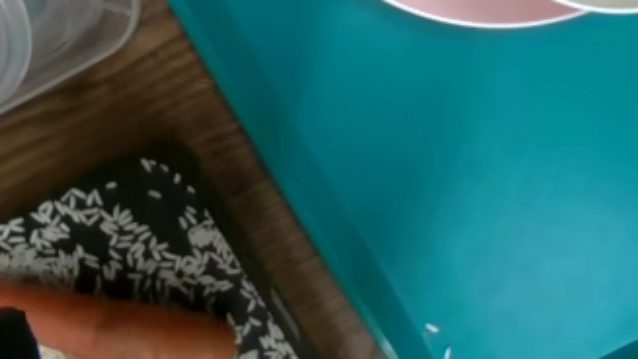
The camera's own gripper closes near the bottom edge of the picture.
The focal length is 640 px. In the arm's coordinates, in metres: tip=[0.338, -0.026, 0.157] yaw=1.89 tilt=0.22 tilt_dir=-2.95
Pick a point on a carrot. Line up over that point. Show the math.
Carrot: pixel (170, 344)
Where the gripper would land: (326, 108)
Offset right in the image ≈ -0.060 m
Offset up in the image ≈ -0.089 m
Image right, in the arm's axes = (cos(yaw), sin(yaw)) = (cos(1.89), sin(1.89)) = (-0.314, 0.949)
Image up, in the arm's axes = (-sin(yaw), cos(yaw)) = (-0.949, -0.314)
Move = offset right × image right + offset up × image up = -0.060 × (-0.314, 0.949) + (-0.089) × (-0.949, -0.314) = (0.103, -0.029) m
Goal = tip + move = (0.338, -0.026) + (0.103, -0.029) = (0.441, -0.055) m
Distance to move = √(0.103² + (-0.029)²) = 0.107 m
Lined up before the move (within 0.02 m)? 0.107 ≥ 0.02, so no
